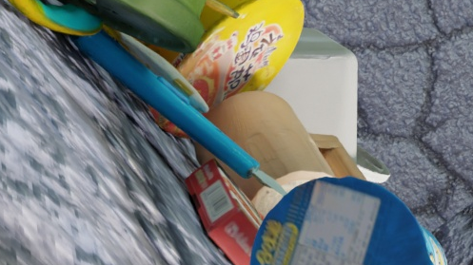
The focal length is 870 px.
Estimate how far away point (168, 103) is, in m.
0.53
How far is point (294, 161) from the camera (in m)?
0.60
